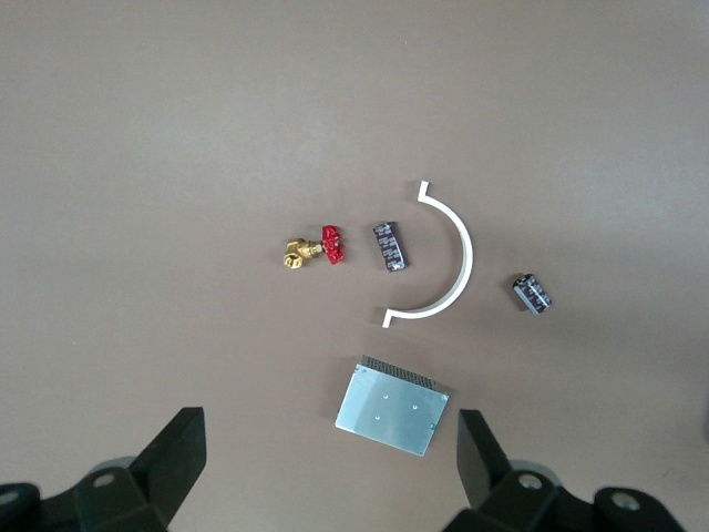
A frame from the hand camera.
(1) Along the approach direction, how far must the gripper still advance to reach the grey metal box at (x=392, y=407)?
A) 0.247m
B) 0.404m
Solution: B) 0.404m
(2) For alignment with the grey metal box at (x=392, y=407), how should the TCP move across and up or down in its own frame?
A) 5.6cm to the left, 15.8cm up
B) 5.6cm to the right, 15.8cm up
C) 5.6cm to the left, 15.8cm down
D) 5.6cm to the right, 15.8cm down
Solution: D) 5.6cm to the right, 15.8cm down
